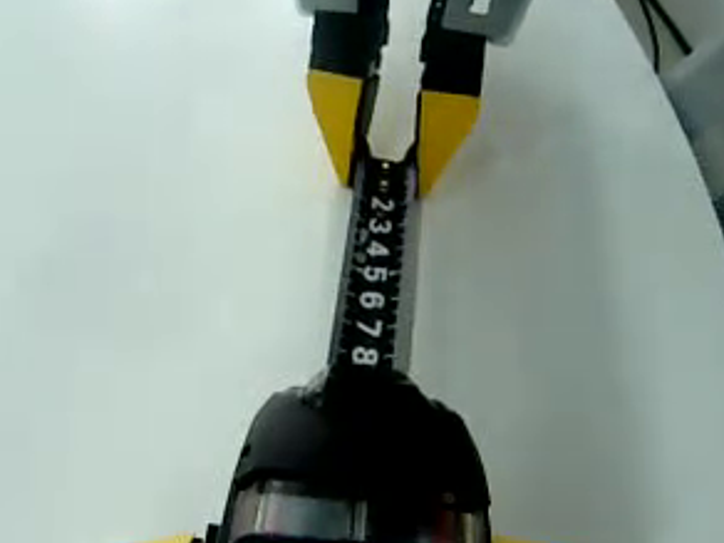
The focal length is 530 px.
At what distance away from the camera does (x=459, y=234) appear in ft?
0.67

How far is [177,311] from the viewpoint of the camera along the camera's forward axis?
0.576 feet

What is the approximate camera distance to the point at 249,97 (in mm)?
240

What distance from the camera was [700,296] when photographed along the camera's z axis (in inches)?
7.93

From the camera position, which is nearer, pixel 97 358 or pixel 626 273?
pixel 97 358

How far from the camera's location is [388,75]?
259 mm

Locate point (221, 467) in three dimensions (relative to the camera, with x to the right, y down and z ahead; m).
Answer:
(-0.043, 0.059, 0.148)

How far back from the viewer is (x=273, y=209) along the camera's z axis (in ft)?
0.67

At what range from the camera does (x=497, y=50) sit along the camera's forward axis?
0.28 meters

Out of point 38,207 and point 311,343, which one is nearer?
point 311,343

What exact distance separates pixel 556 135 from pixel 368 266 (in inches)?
5.29

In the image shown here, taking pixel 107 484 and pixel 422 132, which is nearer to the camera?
pixel 107 484

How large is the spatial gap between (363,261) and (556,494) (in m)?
0.10

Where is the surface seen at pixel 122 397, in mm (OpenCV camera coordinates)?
(-78, 41, 156)

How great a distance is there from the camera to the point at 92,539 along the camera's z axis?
0.426ft

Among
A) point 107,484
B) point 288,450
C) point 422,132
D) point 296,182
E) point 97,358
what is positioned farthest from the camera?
point 296,182

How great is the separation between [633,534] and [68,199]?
9.97 inches

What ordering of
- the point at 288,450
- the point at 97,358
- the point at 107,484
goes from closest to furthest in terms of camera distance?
the point at 288,450
the point at 107,484
the point at 97,358

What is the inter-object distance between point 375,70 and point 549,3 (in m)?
0.24

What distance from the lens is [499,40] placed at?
0.16 meters

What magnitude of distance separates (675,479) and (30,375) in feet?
0.76

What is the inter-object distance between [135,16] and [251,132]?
14.7cm

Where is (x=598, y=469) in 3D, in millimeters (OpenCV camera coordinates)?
(81, 67, 157)
